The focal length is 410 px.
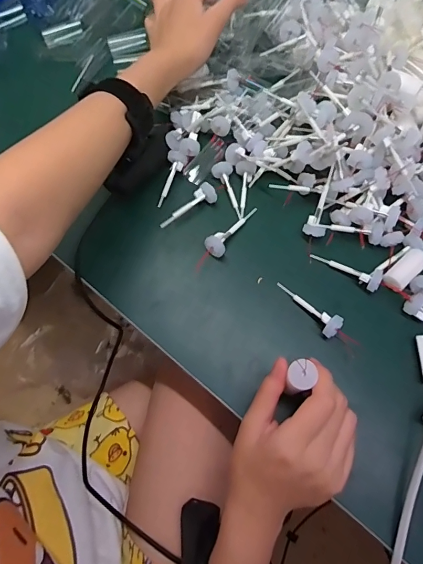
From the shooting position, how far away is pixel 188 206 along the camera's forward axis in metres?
0.40

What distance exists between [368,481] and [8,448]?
31.7 centimetres

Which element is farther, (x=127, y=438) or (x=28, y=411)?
(x=28, y=411)

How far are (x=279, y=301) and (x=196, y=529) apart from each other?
22.4 cm

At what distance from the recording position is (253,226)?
402 mm

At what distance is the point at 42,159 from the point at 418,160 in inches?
13.81

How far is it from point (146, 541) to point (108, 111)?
41.3 centimetres

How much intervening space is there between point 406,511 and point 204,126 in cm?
39.3

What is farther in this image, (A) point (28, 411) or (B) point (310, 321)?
(A) point (28, 411)

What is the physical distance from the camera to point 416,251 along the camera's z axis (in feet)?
1.21

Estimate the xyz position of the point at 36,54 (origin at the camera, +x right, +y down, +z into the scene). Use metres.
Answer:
(-0.218, -0.284, 0.507)

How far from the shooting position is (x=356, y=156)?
14.79 inches

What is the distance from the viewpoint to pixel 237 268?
0.39 metres

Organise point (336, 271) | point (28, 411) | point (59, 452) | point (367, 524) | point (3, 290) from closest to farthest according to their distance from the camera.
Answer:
point (3, 290)
point (367, 524)
point (336, 271)
point (59, 452)
point (28, 411)

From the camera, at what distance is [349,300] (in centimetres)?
37.2

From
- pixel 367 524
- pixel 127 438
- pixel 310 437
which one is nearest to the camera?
pixel 310 437

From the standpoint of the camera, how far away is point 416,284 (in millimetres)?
365

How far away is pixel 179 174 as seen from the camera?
16.50 inches

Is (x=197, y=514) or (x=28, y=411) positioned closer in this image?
(x=197, y=514)

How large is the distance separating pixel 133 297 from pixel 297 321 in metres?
0.15

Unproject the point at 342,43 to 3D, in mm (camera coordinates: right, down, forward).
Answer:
(132, -241, 411)

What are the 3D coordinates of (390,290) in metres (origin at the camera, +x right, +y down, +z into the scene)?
(0.164, 0.008, 0.371)

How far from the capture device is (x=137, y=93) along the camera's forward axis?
349mm
